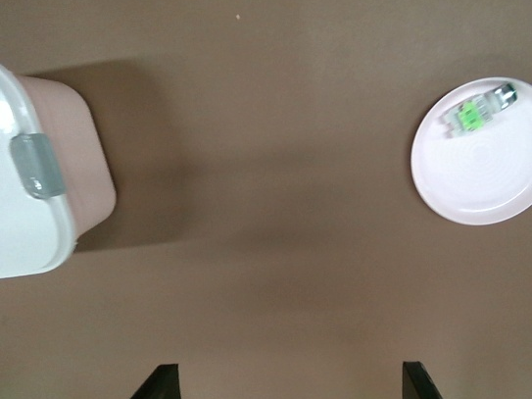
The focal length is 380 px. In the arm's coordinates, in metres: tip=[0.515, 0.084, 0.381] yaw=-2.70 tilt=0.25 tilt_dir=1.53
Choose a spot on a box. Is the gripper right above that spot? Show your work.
Box: pixel (29, 220)
Going straight down, the gripper lands at: (337, 183)
Gap right in the image ≈ -0.326 m
Gap up in the image ≈ -0.009 m
Image right, in the arm's axes = (cos(yaw), sin(yaw)) = (cos(-2.70), sin(-2.70)) = (-0.904, -0.427)
Image up, in the arm's axes = (-sin(yaw), cos(yaw)) = (0.427, -0.904)
Move = gap right × image right + gap up × image up = -0.326 × (-0.904, -0.427) + (-0.009) × (0.427, -0.904) = (0.291, 0.147) m
New position = tip + move = (0.515, 0.084) + (0.291, 0.147) = (0.806, 0.231) m
Distance to move = √(0.291² + 0.147²) = 0.326 m
Lined up (within 0.02 m)? 0.326 ≥ 0.02, so no
